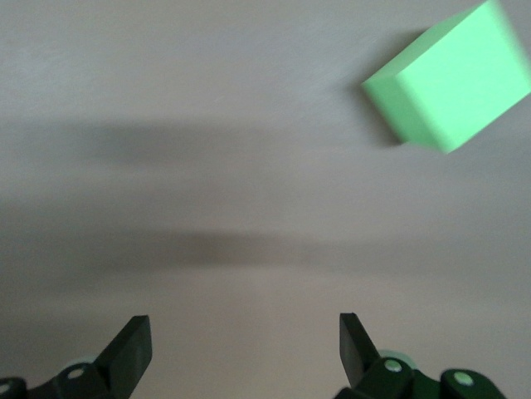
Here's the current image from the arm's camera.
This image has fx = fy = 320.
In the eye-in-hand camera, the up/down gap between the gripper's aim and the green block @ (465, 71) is one hundred thirty-two millimetres up.
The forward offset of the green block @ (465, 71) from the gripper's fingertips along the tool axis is thirty-seven millimetres.
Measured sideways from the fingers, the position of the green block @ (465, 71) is one hundred twenty-eight millimetres to the right.
